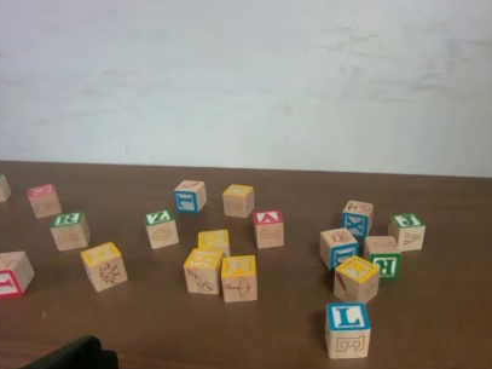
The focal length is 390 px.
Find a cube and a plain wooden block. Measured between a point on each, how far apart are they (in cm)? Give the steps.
Cube: at (237, 271), depth ≈ 35.5 cm
Plain wooden block: at (71, 234), depth ≈ 43.4 cm
Offset across the image ≈ 19.9 cm
Depth offset = 43.4 − 35.5 = 7.9 cm
Straight-line distance = √(offset across the image² + depth offset²) = √(19.9² + 7.9²) = 21.4 cm
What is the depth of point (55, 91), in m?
0.613
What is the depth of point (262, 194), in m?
0.560
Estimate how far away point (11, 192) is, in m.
0.566
